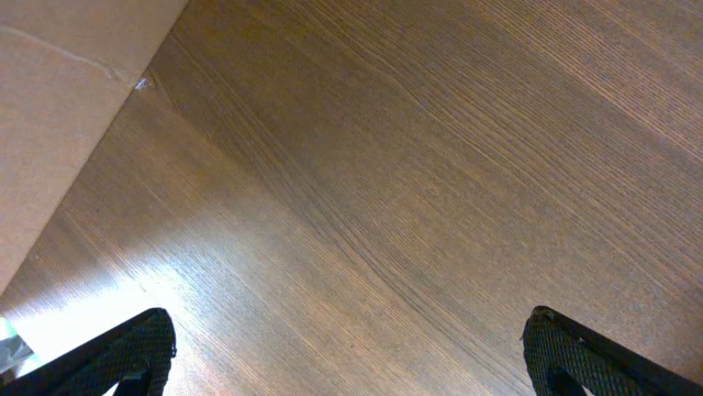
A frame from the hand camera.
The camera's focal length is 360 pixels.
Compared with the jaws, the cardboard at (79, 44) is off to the left.
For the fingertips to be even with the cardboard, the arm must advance 32 cm.
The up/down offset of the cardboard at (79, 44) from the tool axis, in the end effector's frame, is 6 cm up.
